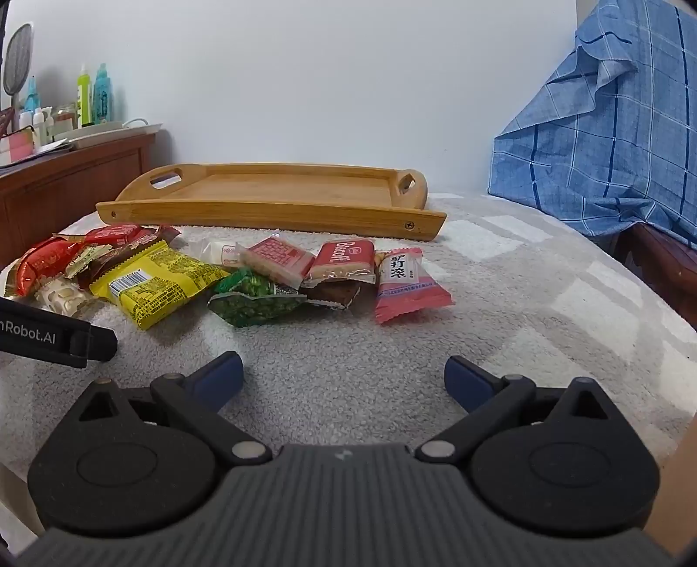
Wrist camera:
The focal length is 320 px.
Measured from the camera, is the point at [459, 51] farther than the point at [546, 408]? Yes
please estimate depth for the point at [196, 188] 17 inches
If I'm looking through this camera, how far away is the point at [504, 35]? 21 inches
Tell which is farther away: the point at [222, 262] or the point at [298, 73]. The point at [298, 73]
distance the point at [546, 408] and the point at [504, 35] 32 inches
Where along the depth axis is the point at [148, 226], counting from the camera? 12 inches
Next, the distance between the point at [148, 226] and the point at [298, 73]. 21 inches
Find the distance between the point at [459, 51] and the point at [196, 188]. 25 inches
